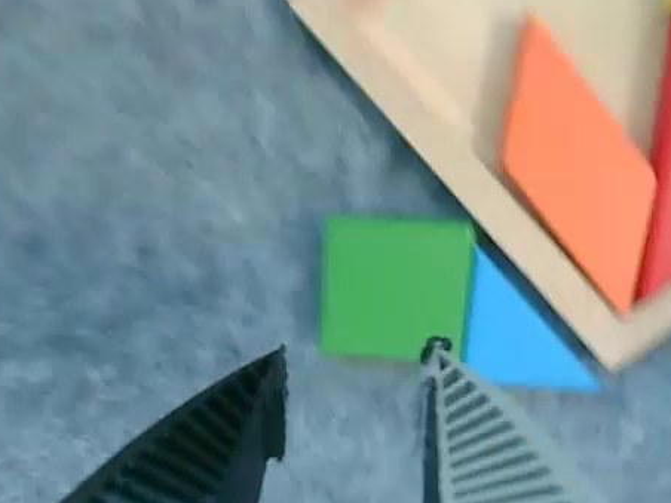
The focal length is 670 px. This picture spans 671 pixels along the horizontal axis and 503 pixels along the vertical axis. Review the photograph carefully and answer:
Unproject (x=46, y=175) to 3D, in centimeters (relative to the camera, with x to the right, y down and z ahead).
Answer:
(-7.7, -2.0, 17.7)

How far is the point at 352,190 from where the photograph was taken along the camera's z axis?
0.17 metres

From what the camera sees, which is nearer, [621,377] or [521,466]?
[521,466]

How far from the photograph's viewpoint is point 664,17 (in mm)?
159

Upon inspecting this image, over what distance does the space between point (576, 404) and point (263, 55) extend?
0.12m

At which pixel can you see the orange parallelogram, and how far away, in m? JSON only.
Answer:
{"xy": [578, 165], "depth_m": 0.158}

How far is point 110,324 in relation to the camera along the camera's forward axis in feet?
0.60

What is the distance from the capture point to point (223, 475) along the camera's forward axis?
3.69 inches

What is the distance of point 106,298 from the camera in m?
0.18

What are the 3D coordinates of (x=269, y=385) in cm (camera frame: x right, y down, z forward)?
(-1.2, 2.3, 11.7)

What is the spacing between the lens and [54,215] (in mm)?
179

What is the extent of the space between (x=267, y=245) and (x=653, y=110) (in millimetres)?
99

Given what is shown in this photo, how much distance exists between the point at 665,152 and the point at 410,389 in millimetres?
84

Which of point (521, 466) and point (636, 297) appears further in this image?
point (636, 297)

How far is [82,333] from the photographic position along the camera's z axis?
0.603ft

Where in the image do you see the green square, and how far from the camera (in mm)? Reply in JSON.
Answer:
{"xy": [400, 285], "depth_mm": 165}

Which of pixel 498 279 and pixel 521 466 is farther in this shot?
pixel 498 279

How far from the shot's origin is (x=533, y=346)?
0.17 meters

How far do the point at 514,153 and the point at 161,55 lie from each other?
0.09m
